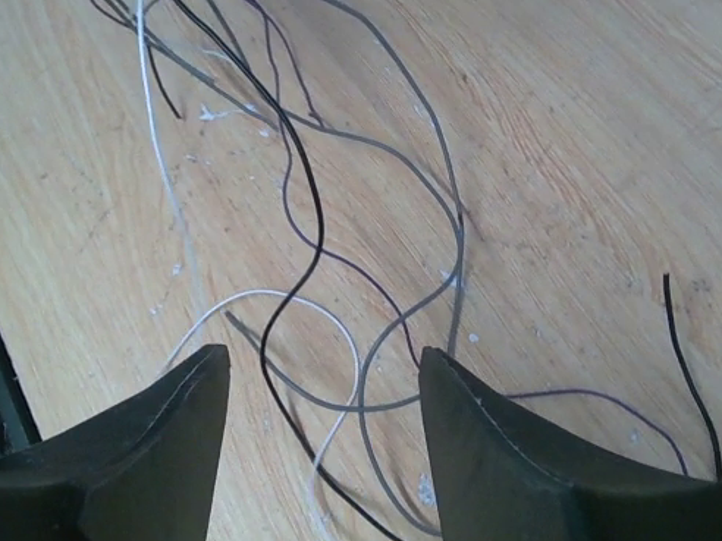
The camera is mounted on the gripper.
**Quick one: the spot at (213, 239) or the spot at (339, 453), which is farther out from the camera? Answer in a sentence.**
Measured from the camera, the farther of the spot at (339, 453) and the spot at (213, 239) is the spot at (213, 239).

**What's the as-the-crow-flies distance from the spot at (339, 453) to the spot at (87, 427)? (in centimeters) Round it. Answer in a sentence.**
Going straight from the spot at (339, 453) to the spot at (87, 427) covers 23 centimeters.

**Which sits further from the lens, the spot at (87, 427) or the spot at (455, 392)? Answer in a sentence.**
Of the spot at (455, 392) and the spot at (87, 427), the more remote from the camera is the spot at (455, 392).

**Estimate the camera's range to the spot at (60, 342). (in centimeters) Round it. Answer in a sentence.**
In camera coordinates, the spot at (60, 342) has a depth of 34 centimeters.

**How far away does the spot at (705, 195) sit from the point where this was shot? (in centimeters) Round it. Answer in a sentence.**
The range from the camera to the spot at (705, 195) is 33 centimeters.

